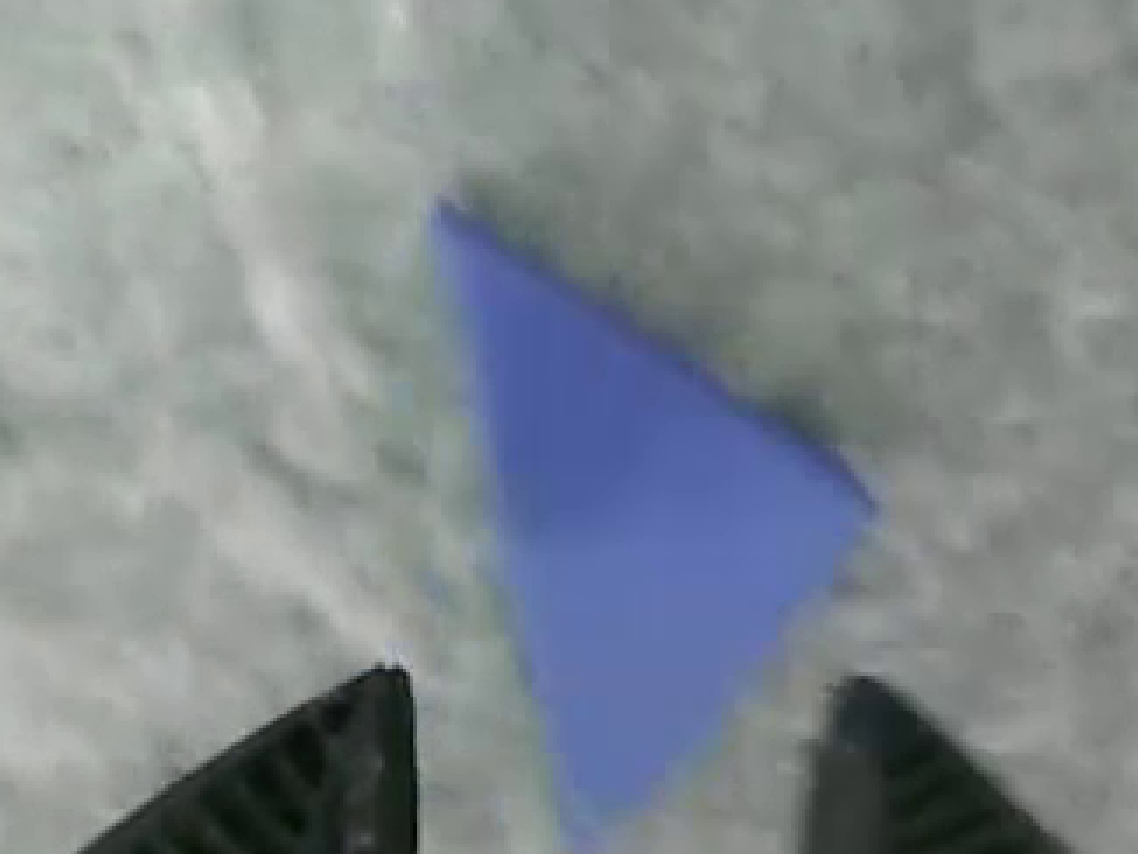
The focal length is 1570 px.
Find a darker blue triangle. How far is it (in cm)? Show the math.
Location: (635, 491)
Edges: (497, 532), (843, 457)
Size in pixels = √((843 - 497)² + (532 - 457)²) = 354 px
Actual size ≈ 3.3 cm
Depth = focal length × actual size / size in pixels = 1570 × 3.3 / 354 = 14.6 cm
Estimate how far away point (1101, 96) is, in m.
0.14
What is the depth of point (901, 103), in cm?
13.9
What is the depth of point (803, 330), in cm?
14.5
